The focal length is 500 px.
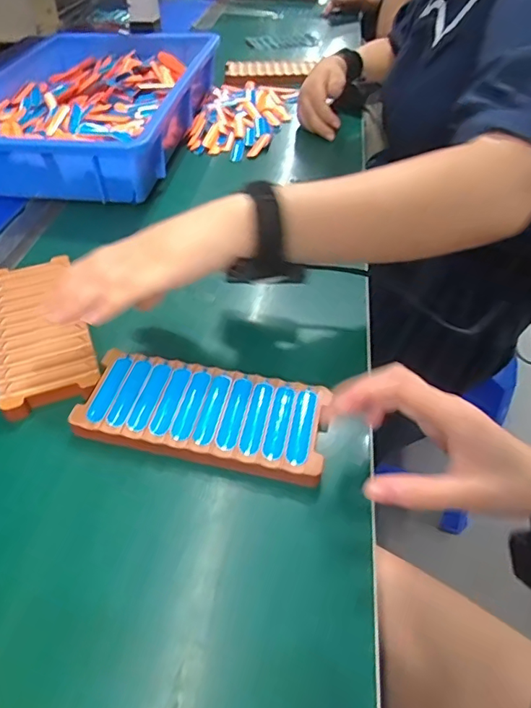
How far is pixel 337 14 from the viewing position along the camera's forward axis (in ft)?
4.296

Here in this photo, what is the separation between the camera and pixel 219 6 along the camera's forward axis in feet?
4.124

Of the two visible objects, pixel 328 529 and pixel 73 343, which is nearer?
pixel 328 529

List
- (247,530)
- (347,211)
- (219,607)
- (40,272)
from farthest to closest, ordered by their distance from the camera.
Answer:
1. (40,272)
2. (347,211)
3. (247,530)
4. (219,607)

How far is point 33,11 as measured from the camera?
109.0 cm

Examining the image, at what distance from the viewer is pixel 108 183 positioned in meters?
0.538

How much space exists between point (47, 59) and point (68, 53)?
37 millimetres

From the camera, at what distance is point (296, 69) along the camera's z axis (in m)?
0.900

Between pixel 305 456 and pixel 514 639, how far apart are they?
31.0cm

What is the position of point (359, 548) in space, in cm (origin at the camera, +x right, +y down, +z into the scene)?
(5.5, 11.6, 30.2)

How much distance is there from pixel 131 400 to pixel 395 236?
229mm

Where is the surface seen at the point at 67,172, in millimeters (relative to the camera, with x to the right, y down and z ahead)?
(-221, -203, 533)

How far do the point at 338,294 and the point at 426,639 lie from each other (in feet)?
1.183

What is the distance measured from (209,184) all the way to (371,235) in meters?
0.326

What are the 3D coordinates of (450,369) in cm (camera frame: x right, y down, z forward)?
(26.9, 2.2, 75.1)

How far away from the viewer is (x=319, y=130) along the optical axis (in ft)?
2.296

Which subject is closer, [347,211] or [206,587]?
[206,587]

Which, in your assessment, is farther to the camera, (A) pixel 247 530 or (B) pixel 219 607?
(A) pixel 247 530

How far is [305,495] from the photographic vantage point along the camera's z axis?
32.5 cm

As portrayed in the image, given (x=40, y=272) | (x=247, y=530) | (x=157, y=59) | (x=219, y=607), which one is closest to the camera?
(x=219, y=607)

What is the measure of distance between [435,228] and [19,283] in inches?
14.12

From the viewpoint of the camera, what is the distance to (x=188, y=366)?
37.7 cm

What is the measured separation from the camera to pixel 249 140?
71.6 cm
